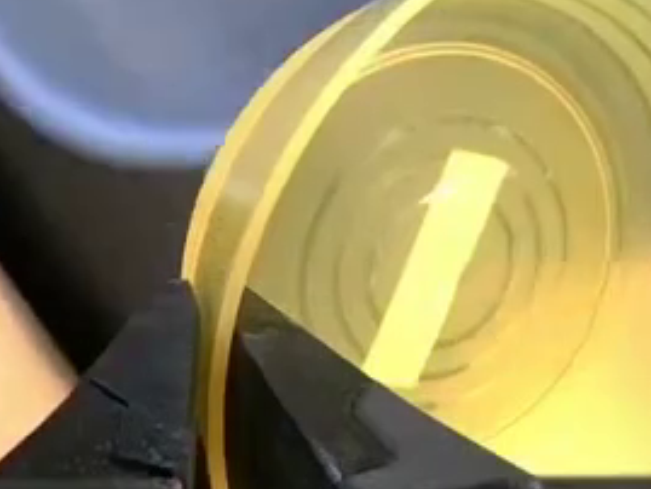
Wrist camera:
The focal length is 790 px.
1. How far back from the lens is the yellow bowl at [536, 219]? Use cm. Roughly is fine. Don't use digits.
fifteen centimetres
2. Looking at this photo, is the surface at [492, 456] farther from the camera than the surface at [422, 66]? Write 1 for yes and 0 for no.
0
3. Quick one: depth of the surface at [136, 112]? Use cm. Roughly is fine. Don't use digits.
twenty-five centimetres
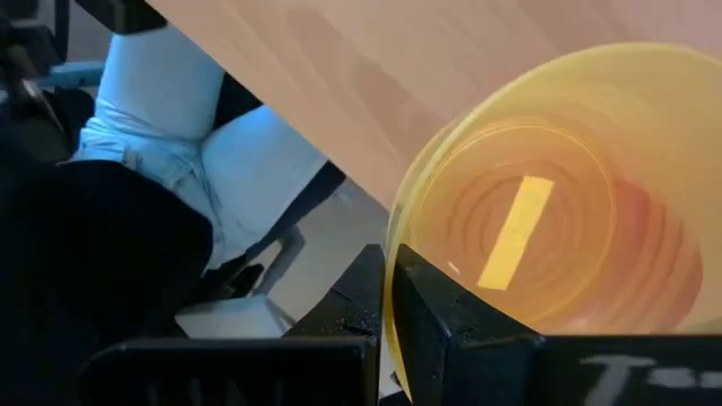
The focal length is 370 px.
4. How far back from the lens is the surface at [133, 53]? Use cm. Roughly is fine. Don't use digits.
sixty centimetres
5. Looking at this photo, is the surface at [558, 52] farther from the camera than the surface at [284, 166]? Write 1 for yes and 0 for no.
0
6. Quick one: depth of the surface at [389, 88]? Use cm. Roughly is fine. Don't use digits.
twenty centimetres
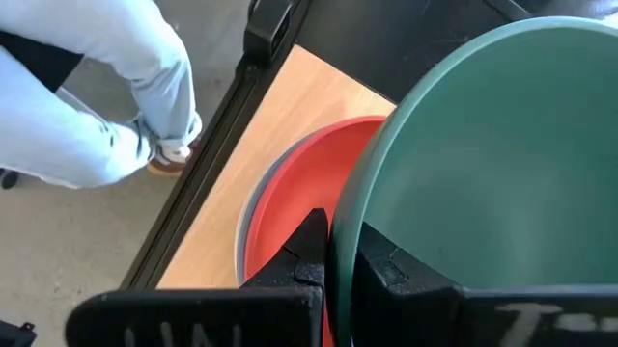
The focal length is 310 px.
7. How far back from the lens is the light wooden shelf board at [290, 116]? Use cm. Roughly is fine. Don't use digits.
twenty-seven centimetres
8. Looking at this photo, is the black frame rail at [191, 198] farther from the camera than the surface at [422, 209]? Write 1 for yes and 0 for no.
1
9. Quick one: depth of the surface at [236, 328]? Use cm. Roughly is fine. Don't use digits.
four centimetres
